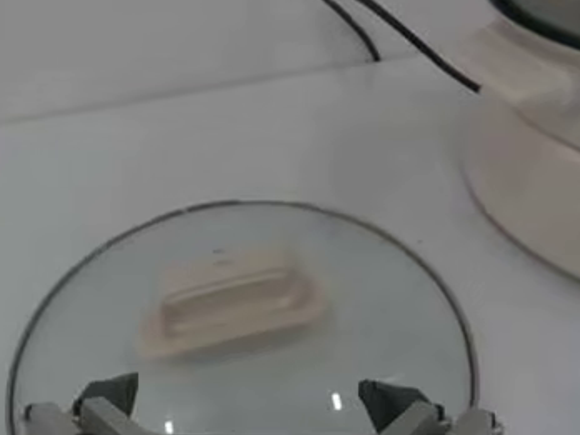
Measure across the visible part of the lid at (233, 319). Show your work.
True size: about 28.4 cm
Edges: (34, 319), (462, 319)
Size in pixels = 462 - 34 = 428 px
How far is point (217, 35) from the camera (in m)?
0.579
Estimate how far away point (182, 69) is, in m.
0.598
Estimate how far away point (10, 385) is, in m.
0.343
